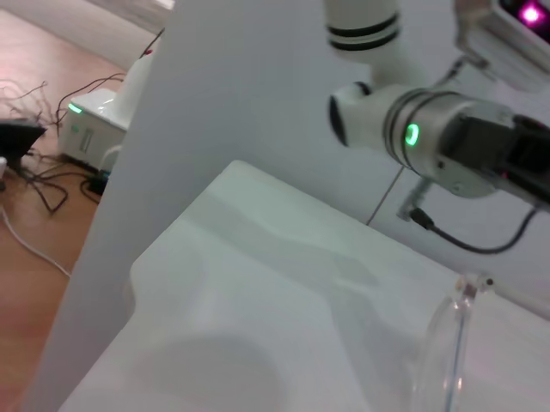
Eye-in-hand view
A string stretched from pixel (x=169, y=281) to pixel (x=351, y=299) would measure 20.3cm.
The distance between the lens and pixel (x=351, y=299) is 52.4cm.
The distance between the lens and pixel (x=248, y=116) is 72.2cm.
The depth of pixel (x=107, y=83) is 233.3cm.
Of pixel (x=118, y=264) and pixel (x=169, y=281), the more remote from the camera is pixel (x=118, y=264).
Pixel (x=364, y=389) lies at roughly 40.0cm from the camera.
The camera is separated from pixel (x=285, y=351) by 39.3cm.
